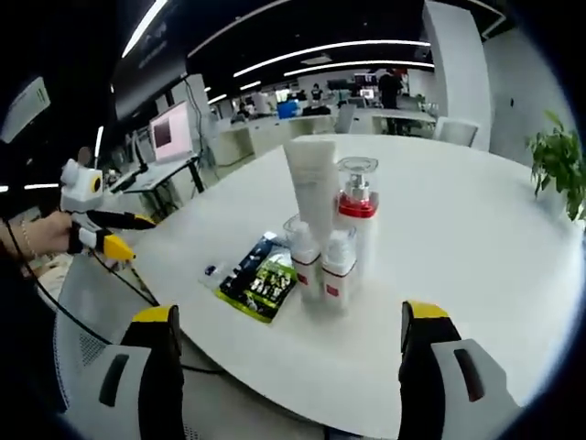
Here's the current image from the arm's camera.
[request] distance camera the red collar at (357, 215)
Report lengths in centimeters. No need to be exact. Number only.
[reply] 18
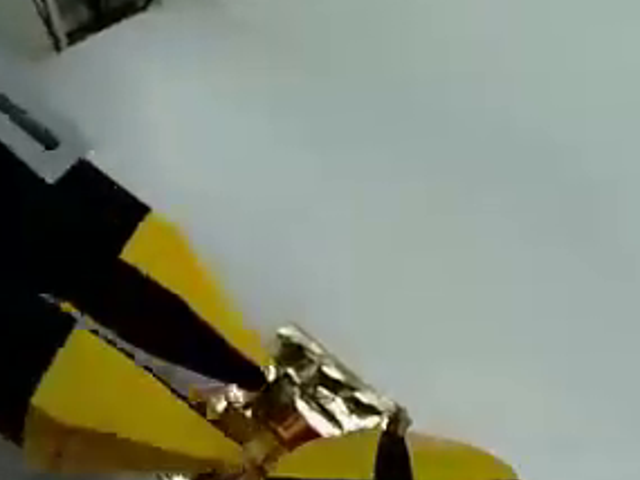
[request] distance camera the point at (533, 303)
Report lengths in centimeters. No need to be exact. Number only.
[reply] 15
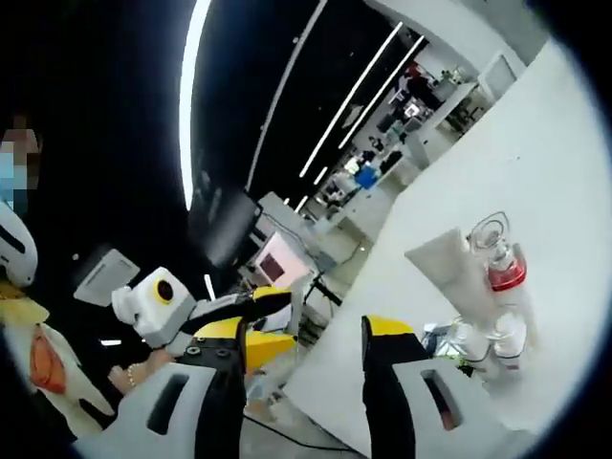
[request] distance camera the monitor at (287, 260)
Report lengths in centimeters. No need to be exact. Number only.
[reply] 85
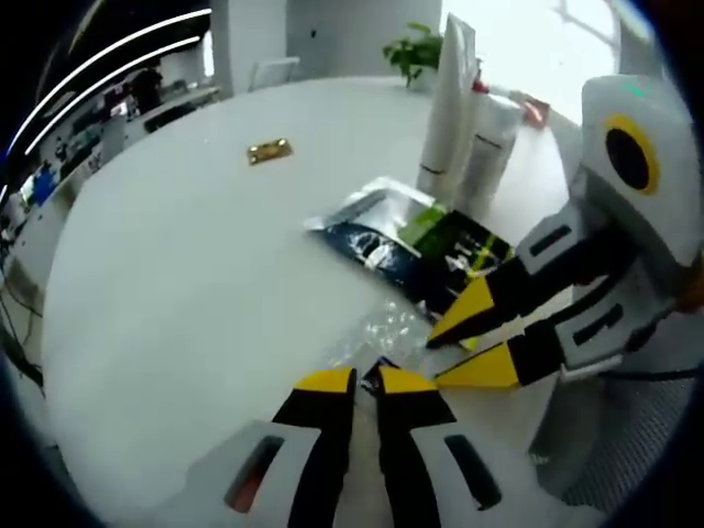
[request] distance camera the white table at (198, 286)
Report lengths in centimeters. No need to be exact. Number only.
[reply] 15
